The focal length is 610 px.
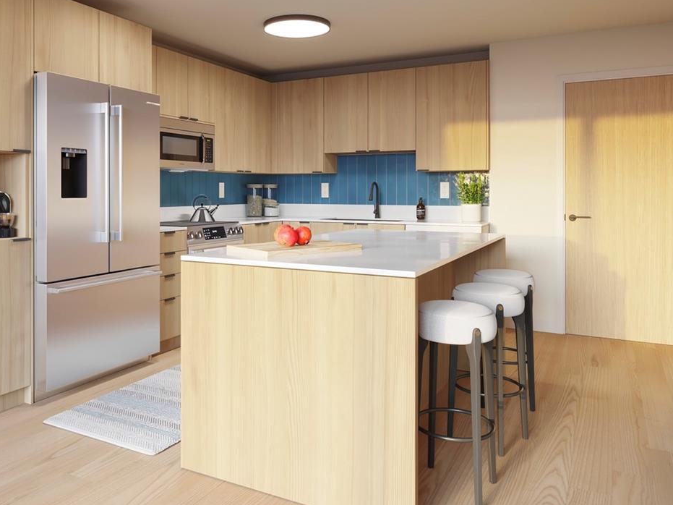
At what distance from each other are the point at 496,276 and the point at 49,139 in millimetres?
2476

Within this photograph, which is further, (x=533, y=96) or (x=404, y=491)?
(x=533, y=96)

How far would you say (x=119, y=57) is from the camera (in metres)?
3.63

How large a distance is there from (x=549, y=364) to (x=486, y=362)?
2044 mm

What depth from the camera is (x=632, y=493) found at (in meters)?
2.37

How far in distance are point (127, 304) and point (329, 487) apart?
2.03 metres

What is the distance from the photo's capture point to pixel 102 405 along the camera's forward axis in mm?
3157

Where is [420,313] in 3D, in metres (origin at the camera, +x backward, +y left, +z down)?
(-2.37, -0.31, 0.23)

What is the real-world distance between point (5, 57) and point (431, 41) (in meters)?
3.27

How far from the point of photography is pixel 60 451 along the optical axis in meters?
2.61

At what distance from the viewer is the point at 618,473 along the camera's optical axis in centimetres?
254

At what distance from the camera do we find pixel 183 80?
470cm

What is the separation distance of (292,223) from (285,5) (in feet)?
7.08

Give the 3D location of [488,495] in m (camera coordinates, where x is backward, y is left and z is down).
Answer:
(-2.33, -0.55, 0.89)

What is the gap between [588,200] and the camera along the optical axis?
193 inches

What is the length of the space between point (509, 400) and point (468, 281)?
2.80ft

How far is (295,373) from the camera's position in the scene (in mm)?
2204

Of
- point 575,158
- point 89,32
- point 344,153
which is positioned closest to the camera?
point 89,32

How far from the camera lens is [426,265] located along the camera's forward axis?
2.16m

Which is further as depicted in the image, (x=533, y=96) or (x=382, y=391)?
(x=533, y=96)

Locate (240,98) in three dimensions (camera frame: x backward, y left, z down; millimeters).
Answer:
(-5473, 887, -1416)

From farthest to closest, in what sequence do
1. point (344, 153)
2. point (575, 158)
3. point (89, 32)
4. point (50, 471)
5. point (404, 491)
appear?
point (344, 153) → point (575, 158) → point (89, 32) → point (50, 471) → point (404, 491)

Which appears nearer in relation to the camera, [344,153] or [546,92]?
[546,92]
